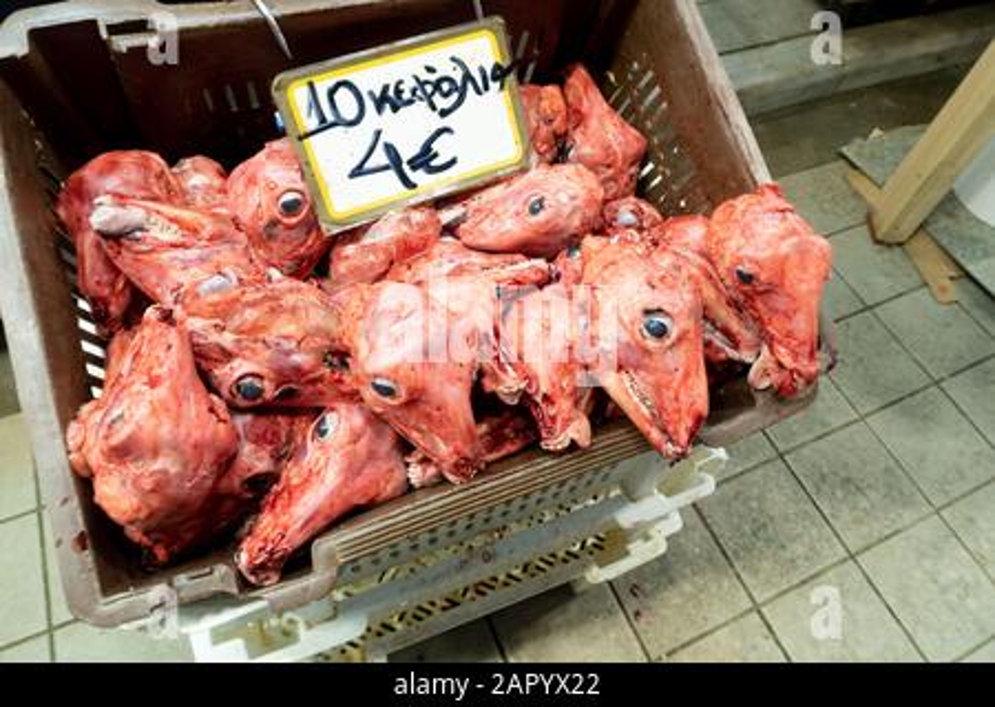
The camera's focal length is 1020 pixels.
**Question:** Estimate the skinned animal head near (648, 343)'s real width, not how big it looks in the image. (in inches) Answer in JSON.
**Answer:** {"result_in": 3.4}

**Question:** Is the breadth of the raw lamb head near (155, 440) smaller than 3 inches? Answer in JSON.
**Answer:** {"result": false}

**Question:** How far does the raw lamb head near (155, 440) extend at its longest (inches)? Answer in JSON.
**Answer:** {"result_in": 6.9}

**Question:** What distance is there between the raw lamb head near (155, 440) and the skinned animal head near (648, 343) (inches)? Answer in JSON.
**Answer:** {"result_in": 13.8}

